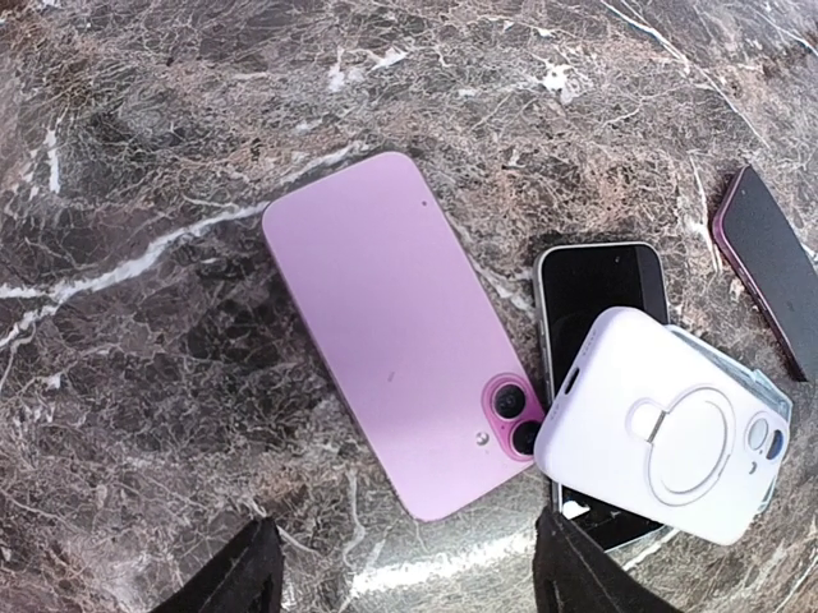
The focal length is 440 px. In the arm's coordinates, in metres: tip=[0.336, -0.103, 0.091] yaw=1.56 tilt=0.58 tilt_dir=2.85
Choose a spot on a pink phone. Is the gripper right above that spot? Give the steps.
Pink phone: at (410, 337)
Where the gripper would land: (374, 468)
Offset right in the image ≈ 0.014 m
Offset up in the image ≈ 0.053 m
Image right, in the arm's axes = (cos(yaw), sin(yaw)) = (cos(1.56), sin(1.56)) = (0.011, 1.000)
Image up, in the arm's axes = (-sin(yaw), cos(yaw)) = (-1.000, 0.011)
Move = offset right × image right + offset up × image up = 0.014 × (0.011, 1.000) + 0.053 × (-1.000, 0.011) = (-0.053, 0.015) m
Target = tip + move = (0.336, -0.103) + (-0.053, 0.015) = (0.283, -0.088) m
Length of the move = √((-0.053)² + 0.015²) = 0.055 m
Lined up (within 0.02 m)? 0.055 ≥ 0.02, so no
